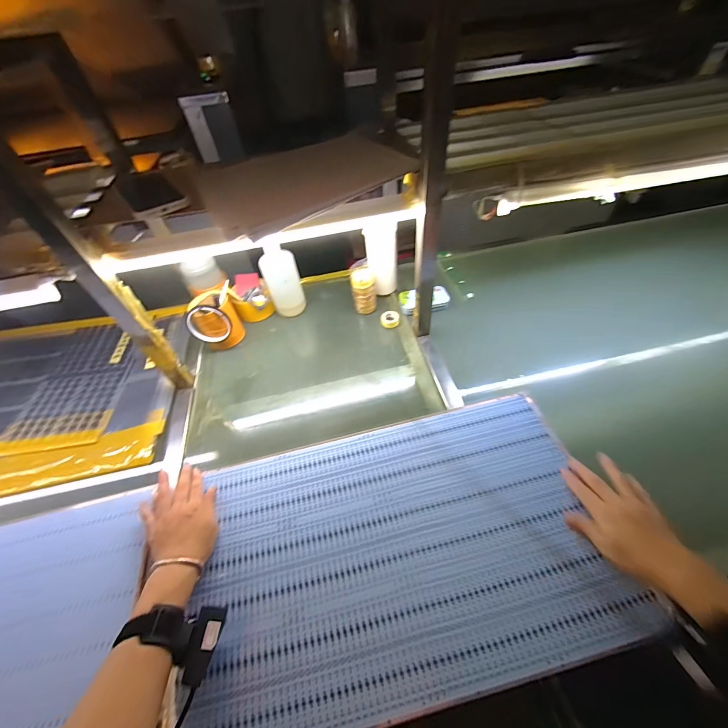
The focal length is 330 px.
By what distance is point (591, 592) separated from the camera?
40.4 cm

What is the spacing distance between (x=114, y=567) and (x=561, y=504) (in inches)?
26.82

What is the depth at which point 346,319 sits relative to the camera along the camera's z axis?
792mm

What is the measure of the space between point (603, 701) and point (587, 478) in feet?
1.973

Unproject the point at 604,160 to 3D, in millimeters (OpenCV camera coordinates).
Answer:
(347, -294, 472)

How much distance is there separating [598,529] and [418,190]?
0.537m

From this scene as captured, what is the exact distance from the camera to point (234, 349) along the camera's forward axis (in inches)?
28.55

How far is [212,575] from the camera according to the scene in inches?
17.55

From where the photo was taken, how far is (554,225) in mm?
1939

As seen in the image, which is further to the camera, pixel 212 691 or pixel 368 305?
pixel 368 305

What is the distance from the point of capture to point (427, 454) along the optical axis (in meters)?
0.534

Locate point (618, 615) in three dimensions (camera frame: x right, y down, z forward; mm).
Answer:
(301, 297, 386)

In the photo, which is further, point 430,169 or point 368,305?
point 368,305

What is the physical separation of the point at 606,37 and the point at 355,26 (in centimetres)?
100.1

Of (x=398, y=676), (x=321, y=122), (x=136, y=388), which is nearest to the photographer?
(x=398, y=676)

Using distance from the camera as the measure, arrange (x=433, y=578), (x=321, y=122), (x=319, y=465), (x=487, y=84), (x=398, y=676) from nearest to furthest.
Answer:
(x=398, y=676)
(x=433, y=578)
(x=319, y=465)
(x=487, y=84)
(x=321, y=122)

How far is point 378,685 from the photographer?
36.8cm

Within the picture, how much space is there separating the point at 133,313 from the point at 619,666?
3.783 feet

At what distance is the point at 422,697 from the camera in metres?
0.359

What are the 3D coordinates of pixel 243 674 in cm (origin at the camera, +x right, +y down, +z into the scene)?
(-14.1, 36.4, 38.3)

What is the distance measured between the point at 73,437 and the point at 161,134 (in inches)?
46.76

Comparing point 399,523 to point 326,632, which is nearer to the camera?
point 326,632

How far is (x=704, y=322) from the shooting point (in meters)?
0.928
